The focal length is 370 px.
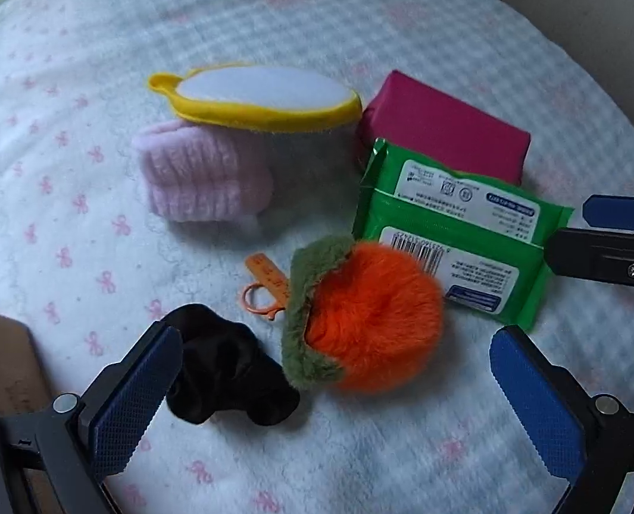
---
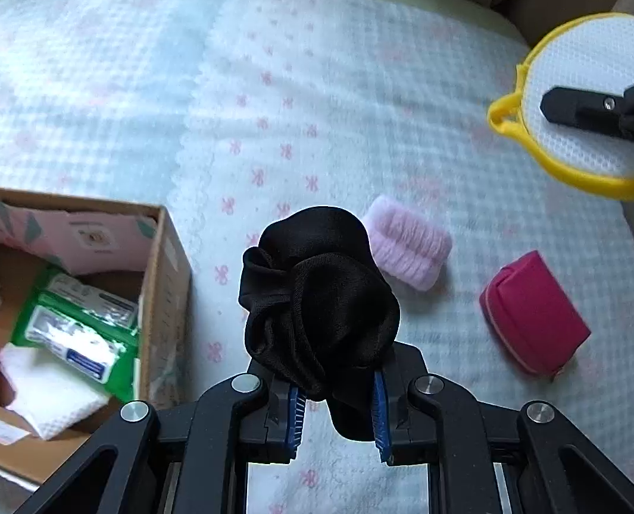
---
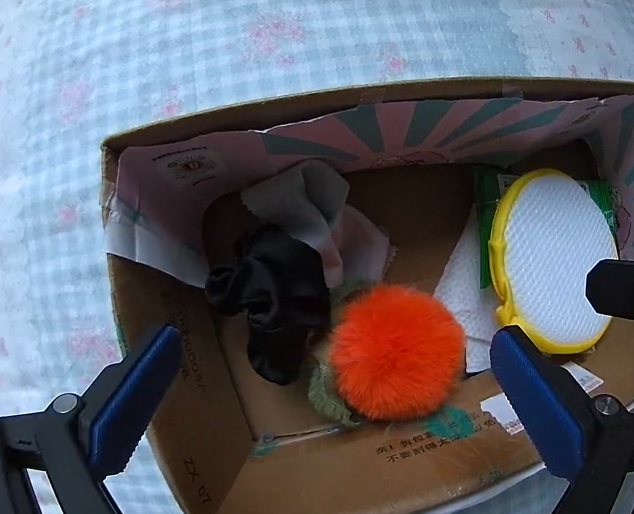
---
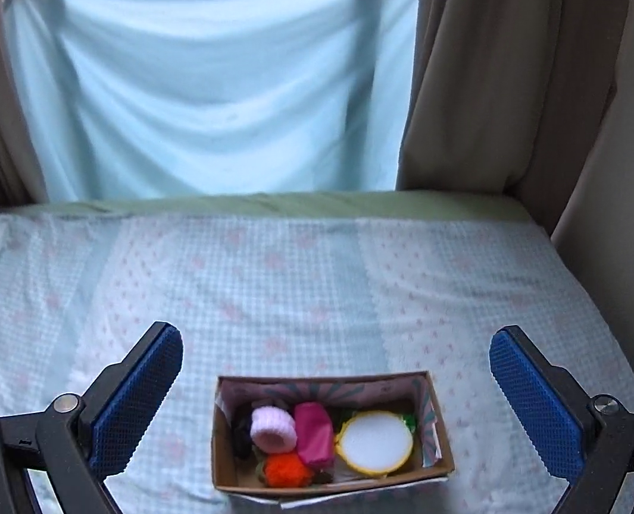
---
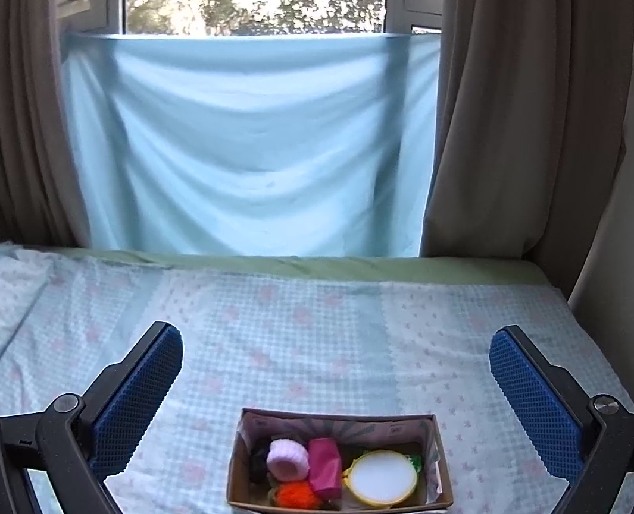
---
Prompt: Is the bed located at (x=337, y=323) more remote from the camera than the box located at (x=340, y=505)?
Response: yes

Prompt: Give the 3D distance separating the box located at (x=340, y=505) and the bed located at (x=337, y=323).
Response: 43.6 centimeters

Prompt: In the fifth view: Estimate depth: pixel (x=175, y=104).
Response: 102.5 centimeters

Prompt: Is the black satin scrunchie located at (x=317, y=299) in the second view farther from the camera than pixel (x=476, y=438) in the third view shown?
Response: no

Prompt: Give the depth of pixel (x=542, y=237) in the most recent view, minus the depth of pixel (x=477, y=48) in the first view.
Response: 72.8 centimeters

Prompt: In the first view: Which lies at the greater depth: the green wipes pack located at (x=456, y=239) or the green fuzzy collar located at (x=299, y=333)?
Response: the green wipes pack

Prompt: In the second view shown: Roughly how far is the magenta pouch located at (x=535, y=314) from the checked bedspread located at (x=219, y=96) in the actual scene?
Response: 36.3 centimeters

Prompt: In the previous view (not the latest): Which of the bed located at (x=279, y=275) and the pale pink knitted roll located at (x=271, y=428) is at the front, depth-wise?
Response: the pale pink knitted roll

